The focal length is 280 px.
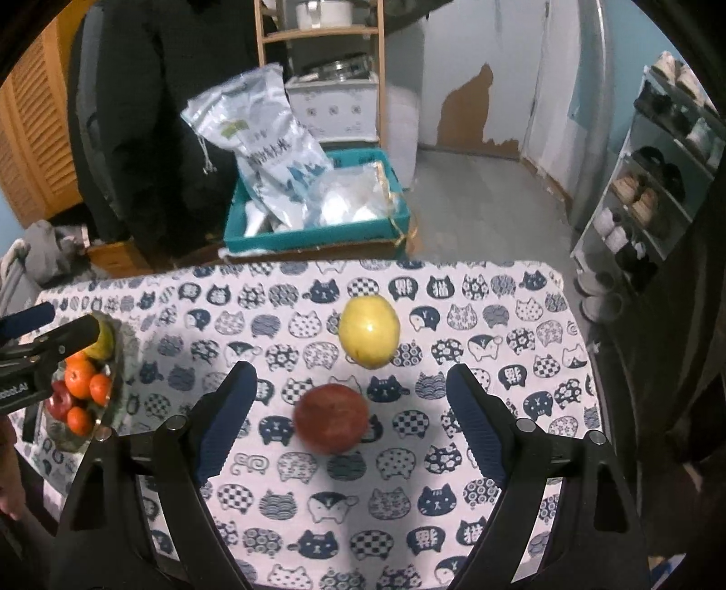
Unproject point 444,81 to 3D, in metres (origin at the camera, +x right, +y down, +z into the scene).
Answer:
(0.492, -1.113, 1.093)

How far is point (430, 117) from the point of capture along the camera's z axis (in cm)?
128.2

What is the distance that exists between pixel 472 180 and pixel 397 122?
21.71 inches

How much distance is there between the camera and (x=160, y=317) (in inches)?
13.43

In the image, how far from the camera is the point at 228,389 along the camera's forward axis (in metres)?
0.089

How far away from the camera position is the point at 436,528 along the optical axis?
19.7 centimetres

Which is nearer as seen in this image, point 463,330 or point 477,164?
point 463,330

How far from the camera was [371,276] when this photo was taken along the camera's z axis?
0.376m

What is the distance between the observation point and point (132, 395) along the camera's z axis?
277 millimetres

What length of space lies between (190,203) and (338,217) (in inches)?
15.95

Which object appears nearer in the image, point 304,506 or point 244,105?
point 304,506

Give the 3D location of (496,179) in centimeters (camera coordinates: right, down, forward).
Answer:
(76.9, -60.2, 125.4)

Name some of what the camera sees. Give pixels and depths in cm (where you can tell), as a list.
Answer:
- shoe rack (657, 181)
- yellow fruit (370, 330): 28.9 cm
- red apple (331, 417): 23.2 cm
- teal crate (317, 226): 51.0 cm
- wooden shelf (317, 33)

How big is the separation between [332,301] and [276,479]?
233mm

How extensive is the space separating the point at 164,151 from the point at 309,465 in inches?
25.88

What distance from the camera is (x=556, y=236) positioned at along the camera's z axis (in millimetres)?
991

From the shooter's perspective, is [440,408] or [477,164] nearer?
[440,408]

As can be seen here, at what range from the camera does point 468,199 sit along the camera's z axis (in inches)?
44.73
